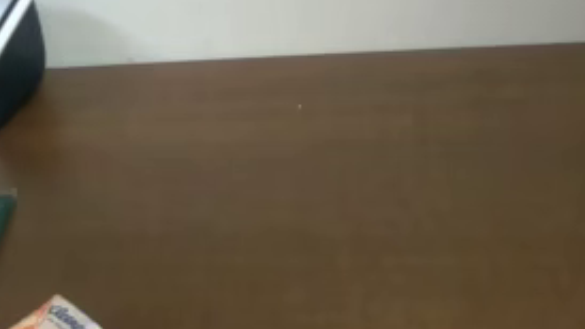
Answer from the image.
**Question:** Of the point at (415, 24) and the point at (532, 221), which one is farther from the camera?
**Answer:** The point at (415, 24)

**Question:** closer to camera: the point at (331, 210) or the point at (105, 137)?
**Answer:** The point at (331, 210)

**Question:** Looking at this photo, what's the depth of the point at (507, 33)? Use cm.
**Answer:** 62.3 cm

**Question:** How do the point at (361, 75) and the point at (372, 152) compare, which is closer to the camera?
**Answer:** The point at (372, 152)

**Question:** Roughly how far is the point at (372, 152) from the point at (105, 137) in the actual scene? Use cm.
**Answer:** 19.5 cm

